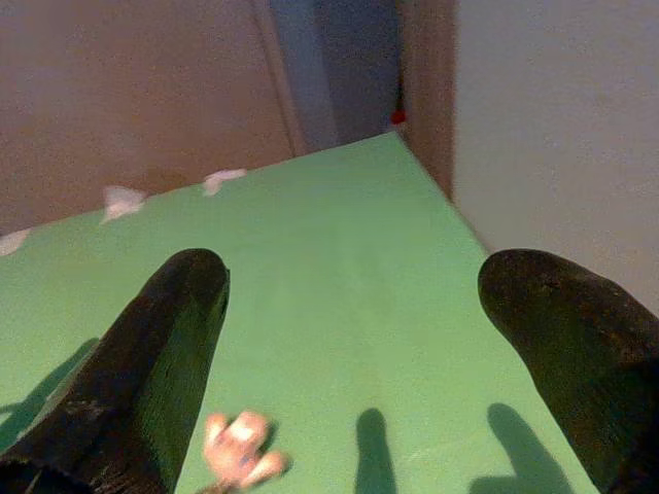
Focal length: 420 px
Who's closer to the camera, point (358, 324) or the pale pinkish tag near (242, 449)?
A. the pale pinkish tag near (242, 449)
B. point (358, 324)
A
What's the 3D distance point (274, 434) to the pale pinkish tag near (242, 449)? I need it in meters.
0.018 m
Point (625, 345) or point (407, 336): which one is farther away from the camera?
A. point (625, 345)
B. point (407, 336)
B
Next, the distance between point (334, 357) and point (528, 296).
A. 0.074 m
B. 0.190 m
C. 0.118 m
B
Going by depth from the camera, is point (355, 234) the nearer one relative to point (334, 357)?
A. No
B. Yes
A
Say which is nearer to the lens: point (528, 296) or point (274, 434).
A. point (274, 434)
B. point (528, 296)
B
